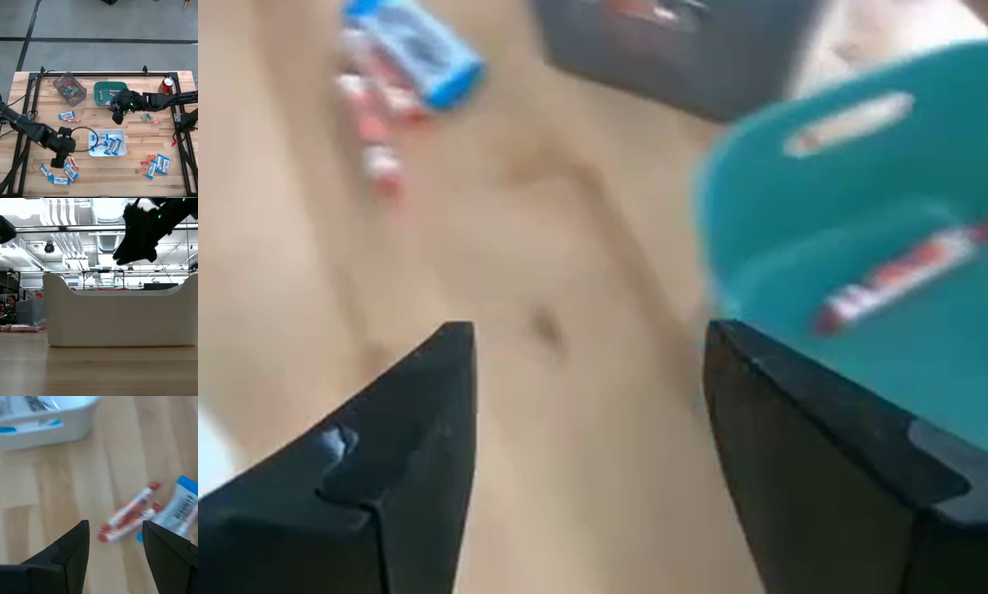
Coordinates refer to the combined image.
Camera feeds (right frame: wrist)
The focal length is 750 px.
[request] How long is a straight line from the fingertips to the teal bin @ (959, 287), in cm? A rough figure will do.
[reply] 23 cm in a straight line.
